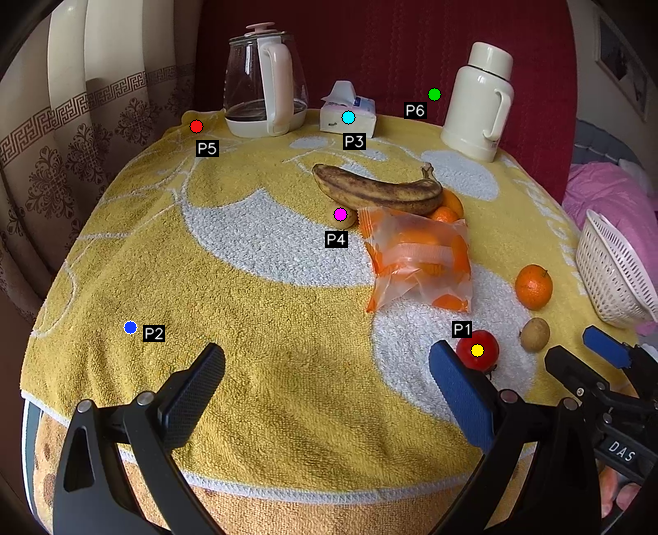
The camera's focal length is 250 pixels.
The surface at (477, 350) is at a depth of 5.0 inches.
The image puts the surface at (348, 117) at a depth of 14.2 inches.
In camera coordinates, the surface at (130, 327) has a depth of 5.4 inches.
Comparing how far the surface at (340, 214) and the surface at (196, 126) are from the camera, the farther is the surface at (196, 126).
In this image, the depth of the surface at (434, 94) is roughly 28.0 inches.
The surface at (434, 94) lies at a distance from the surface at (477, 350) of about 38.1 inches.
